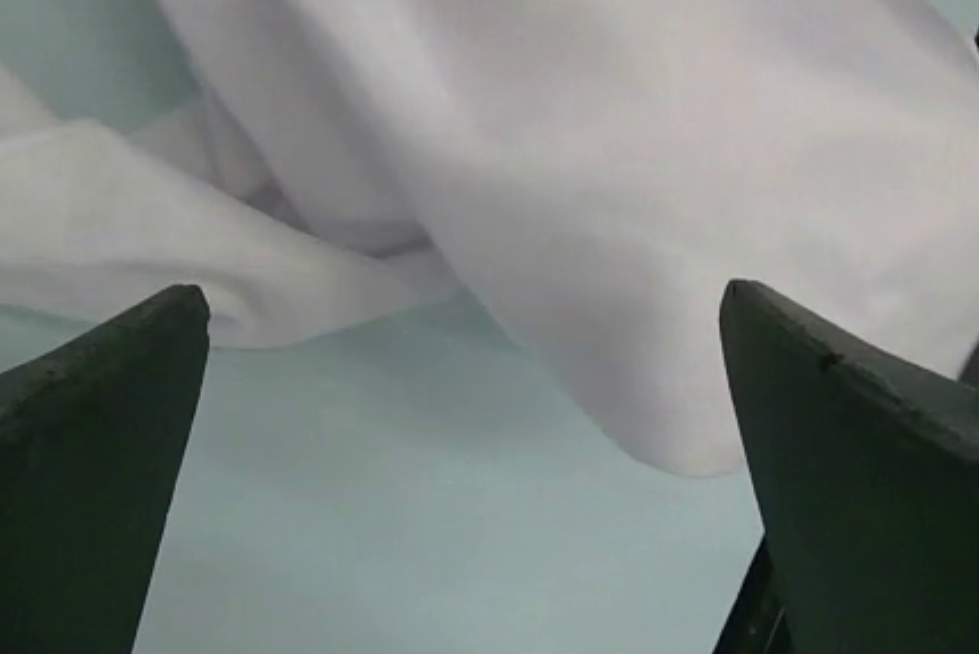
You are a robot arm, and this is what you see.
The horizontal offset in the image from the tool tip to the white cloth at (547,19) is 0.016 m right.
To be level with the white cloth, the gripper must still advance 0.051 m.
